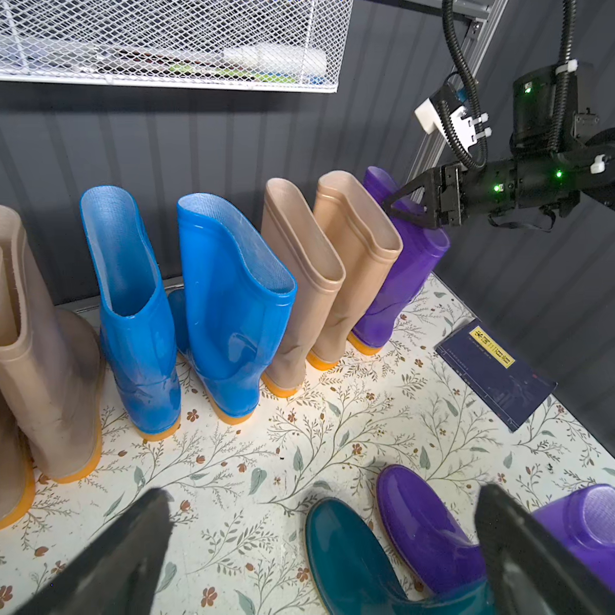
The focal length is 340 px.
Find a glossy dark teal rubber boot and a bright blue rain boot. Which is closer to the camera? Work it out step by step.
Glossy dark teal rubber boot: pixel (359, 588), depth ≈ 35.1 cm
Bright blue rain boot: pixel (137, 321), depth ≈ 26.4 cm
Depths: 26.4 < 35.1
Closer to the camera: bright blue rain boot
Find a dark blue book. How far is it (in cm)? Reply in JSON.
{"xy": [506, 383], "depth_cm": 63.9}
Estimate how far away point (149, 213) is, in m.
0.560
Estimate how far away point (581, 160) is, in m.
0.317
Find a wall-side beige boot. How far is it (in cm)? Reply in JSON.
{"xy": [38, 342], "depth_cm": 25.4}
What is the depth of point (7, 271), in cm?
26.7
